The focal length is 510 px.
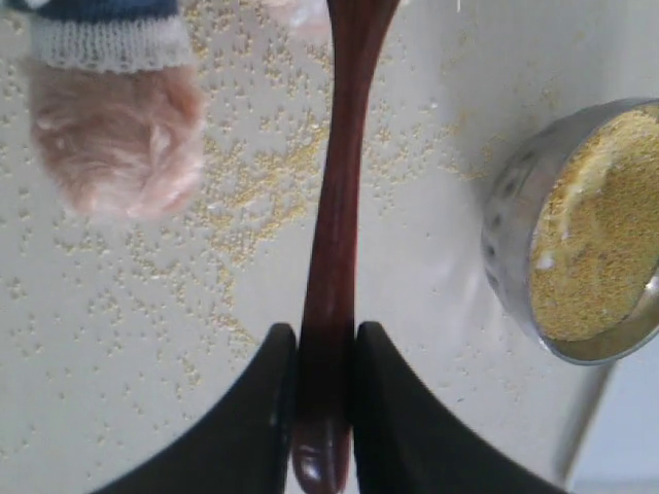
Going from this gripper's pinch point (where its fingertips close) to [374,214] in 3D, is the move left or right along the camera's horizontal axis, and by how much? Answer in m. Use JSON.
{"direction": "right", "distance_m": 0.026}

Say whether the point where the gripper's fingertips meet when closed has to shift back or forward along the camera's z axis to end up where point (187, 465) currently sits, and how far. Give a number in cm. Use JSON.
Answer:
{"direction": "back", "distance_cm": 5.6}

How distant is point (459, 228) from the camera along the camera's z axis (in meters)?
0.30

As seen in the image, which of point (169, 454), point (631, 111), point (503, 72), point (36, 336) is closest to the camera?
point (169, 454)

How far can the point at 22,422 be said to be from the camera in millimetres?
233

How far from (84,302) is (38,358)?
3.2 cm

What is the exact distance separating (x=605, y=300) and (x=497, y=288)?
0.240ft

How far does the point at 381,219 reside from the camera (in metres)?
0.28

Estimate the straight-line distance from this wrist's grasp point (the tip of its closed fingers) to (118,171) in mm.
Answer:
75

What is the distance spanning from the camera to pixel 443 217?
0.964ft

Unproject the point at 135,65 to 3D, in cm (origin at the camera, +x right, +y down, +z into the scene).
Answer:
(-5.4, -4.5, 14.3)

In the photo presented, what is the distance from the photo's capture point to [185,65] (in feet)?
0.52

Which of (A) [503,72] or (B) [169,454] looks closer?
(B) [169,454]

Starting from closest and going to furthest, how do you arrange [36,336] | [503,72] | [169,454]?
[169,454], [36,336], [503,72]

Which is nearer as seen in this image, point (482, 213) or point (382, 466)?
point (382, 466)

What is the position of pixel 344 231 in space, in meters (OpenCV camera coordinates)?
(0.004, 0.001, 0.111)

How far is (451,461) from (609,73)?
31.5 cm

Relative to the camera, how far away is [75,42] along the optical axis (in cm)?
13.7

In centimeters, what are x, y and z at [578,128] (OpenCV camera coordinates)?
(11.9, -4.6, 24.2)

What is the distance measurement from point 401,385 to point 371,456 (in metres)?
0.01

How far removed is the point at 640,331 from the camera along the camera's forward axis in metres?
0.29

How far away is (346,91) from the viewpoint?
11.8 centimetres

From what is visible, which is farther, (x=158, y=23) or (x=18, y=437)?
(x=18, y=437)

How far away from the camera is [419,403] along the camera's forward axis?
8.3 cm

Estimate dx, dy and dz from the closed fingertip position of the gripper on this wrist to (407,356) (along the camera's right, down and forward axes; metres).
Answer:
(0.049, 0.048, 0.190)

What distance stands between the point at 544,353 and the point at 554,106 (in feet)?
0.56
